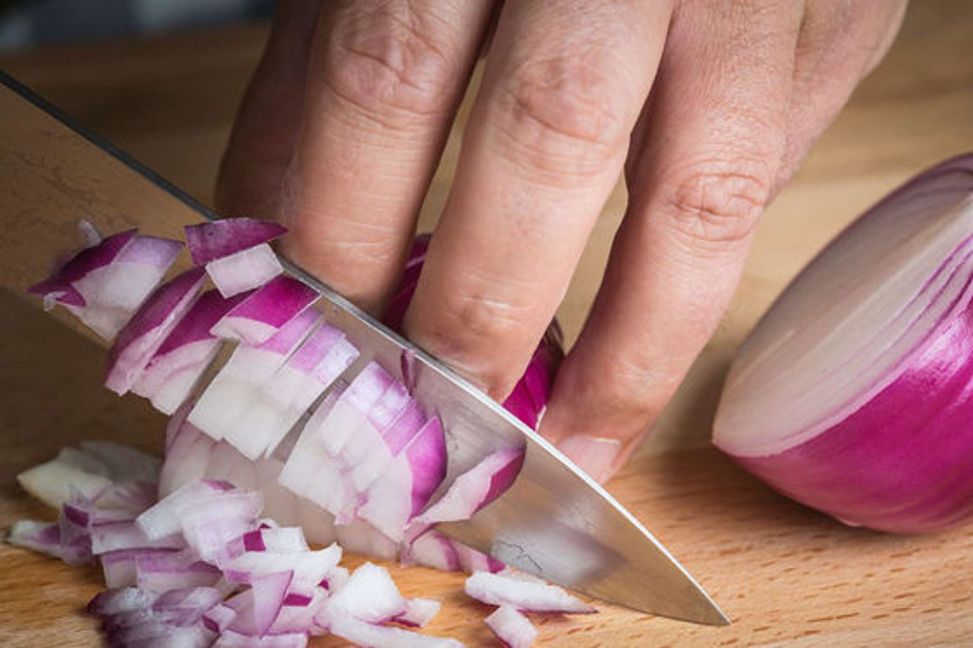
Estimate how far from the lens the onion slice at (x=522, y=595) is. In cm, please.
The camera is 28.8cm from the onion slice at (x=522, y=595).
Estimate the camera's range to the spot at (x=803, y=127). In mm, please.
It's roughly 332mm from the lens.
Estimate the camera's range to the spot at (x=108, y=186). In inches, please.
About 11.2in from the camera.
